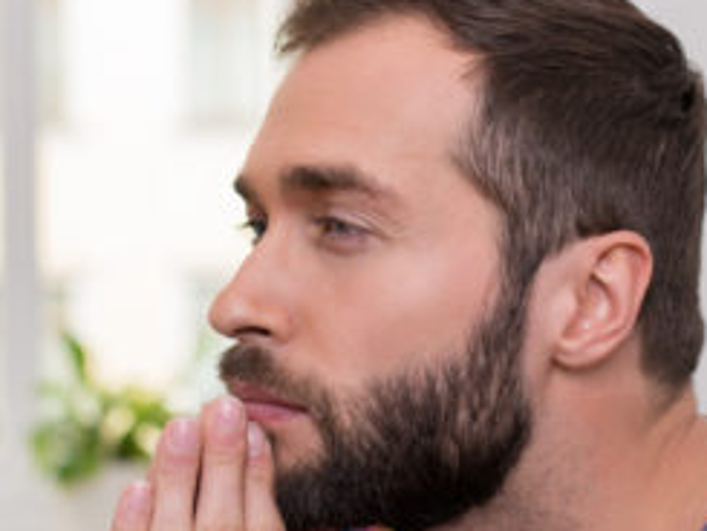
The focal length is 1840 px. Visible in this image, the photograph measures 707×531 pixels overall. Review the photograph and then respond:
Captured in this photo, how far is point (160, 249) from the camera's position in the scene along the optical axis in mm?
3069

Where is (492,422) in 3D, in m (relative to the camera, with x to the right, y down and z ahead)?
(0.09, 0.11, 1.26)

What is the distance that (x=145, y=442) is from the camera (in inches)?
114

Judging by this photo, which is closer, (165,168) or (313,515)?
(313,515)

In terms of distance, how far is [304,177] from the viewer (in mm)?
1298

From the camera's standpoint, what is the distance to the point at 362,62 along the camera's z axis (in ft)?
4.36

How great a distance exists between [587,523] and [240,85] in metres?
1.99

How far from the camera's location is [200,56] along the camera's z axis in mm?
3148

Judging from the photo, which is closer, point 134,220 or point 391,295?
point 391,295

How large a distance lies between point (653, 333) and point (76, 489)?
1649 mm

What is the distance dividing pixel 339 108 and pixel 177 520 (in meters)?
0.31

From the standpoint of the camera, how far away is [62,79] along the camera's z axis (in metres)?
3.12

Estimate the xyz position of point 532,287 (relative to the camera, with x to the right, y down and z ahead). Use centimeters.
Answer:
(12, 1, 128)

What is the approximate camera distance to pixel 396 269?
1270mm

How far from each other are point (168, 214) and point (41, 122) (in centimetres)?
26

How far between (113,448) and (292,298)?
1.63 meters

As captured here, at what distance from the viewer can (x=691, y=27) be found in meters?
2.77

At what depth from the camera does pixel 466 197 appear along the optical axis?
1274mm

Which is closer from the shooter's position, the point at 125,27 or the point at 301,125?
the point at 301,125

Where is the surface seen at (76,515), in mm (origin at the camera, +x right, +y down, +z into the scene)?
(-425, 382, 2824)

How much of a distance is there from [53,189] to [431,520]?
1.89 meters
